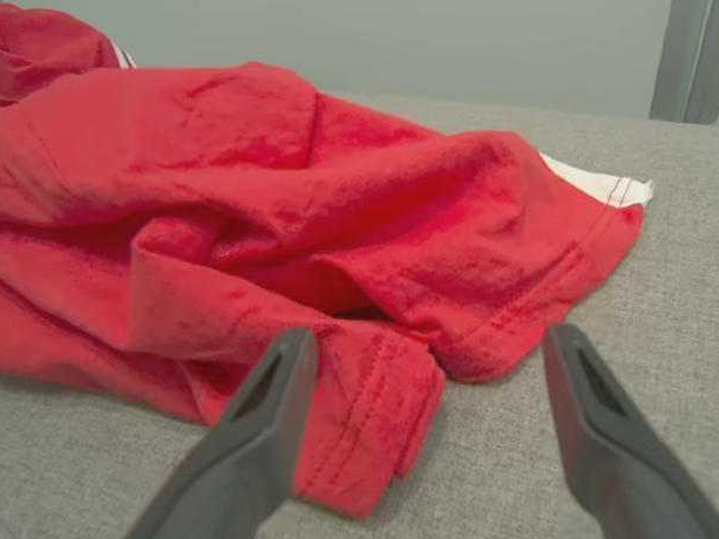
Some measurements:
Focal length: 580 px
| d(the point at [623, 90], the garment at [221, 193]) | 0.59 metres. |
| closer one (the point at [623, 90], the garment at [221, 193]) | The garment at [221, 193]. |
| the point at [133, 391] depth (from camera) | 0.20 metres. |
| the point at [265, 89] camera range | 0.24 metres. |
